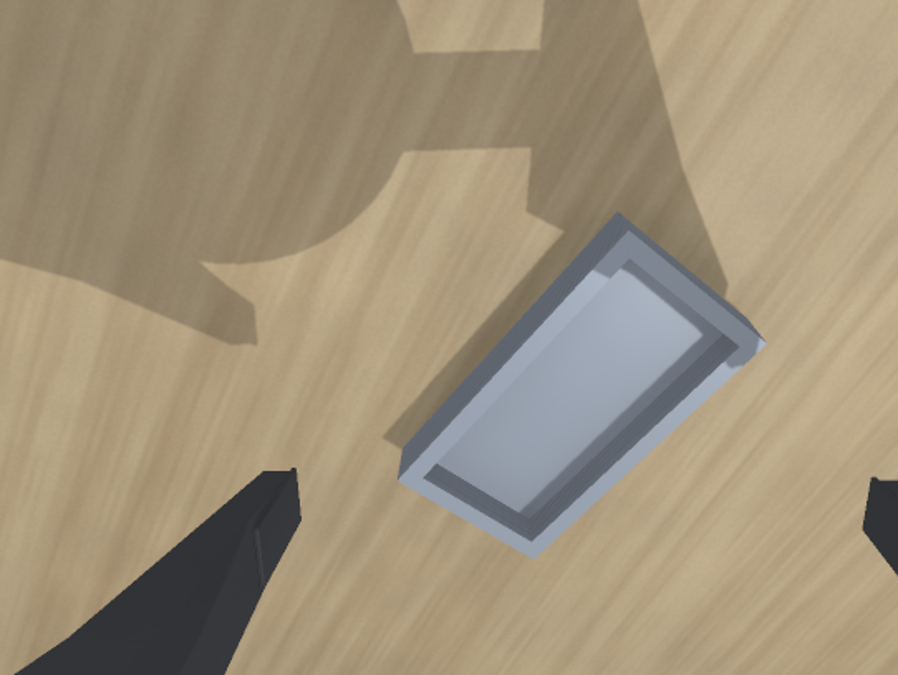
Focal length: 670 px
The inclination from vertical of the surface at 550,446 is 90°.
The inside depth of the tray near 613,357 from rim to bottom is 8 mm.
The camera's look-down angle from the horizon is 61°.
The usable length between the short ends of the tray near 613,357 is 72 mm.
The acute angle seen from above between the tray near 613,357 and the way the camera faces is 33°.
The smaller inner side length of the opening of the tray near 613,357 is 34 mm.
